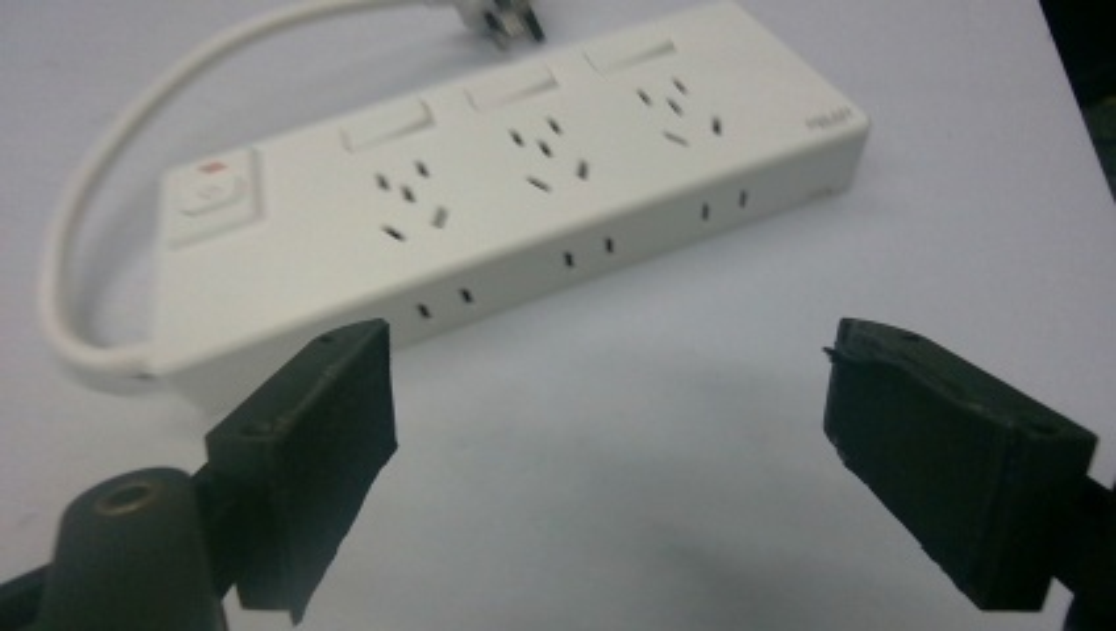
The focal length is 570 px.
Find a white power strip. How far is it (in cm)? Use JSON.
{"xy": [435, 206], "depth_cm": 16.8}
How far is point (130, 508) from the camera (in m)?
0.058
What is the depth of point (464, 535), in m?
0.137
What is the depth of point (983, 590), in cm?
6.8
